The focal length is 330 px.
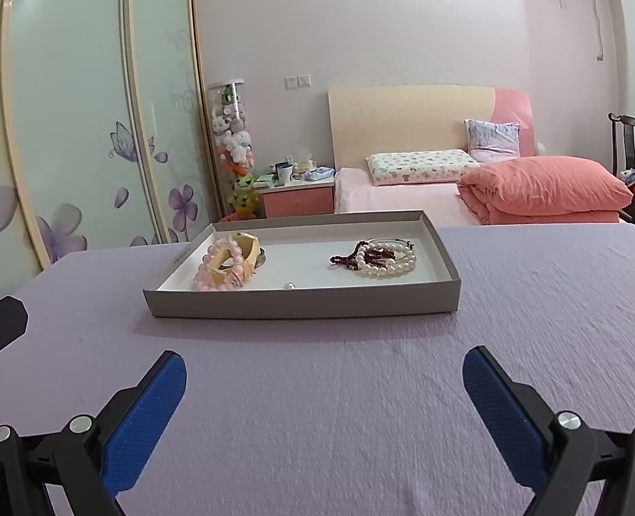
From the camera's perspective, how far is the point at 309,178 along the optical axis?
2.049m

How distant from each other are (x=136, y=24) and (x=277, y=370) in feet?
6.013

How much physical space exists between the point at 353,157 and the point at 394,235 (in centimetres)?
181.0

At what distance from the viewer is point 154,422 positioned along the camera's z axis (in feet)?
0.266

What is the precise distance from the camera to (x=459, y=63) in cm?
187.6

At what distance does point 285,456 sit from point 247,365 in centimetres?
9.7

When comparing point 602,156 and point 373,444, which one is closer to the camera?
point 373,444

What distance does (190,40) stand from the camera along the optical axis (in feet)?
6.002

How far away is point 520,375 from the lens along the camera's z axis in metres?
0.208

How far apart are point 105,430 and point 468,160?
2.063 m

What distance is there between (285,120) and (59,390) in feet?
7.208

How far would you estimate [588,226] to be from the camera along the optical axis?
429mm

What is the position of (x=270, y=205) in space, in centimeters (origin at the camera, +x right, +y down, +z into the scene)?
(-29.5, -32.8, 206.0)

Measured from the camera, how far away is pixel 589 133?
1934 millimetres

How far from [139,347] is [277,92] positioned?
7.072 ft

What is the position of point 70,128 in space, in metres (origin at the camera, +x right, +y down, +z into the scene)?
(-0.946, -0.489, 0.941)

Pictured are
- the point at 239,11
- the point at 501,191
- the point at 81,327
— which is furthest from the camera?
the point at 239,11

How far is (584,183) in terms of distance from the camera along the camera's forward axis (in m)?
0.963

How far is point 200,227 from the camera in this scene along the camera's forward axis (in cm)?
206.5

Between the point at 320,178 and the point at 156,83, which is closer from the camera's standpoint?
the point at 156,83

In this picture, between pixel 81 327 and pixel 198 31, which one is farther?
pixel 198 31

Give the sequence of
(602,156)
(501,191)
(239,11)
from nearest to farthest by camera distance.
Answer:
(501,191), (239,11), (602,156)

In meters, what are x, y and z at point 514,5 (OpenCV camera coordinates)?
(1.442, -1.866, 1.601)
